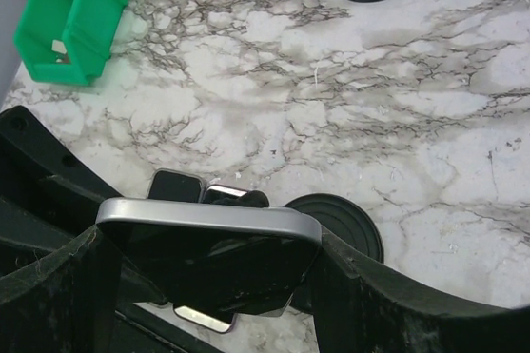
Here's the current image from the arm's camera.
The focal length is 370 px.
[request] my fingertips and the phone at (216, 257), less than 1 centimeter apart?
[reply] No
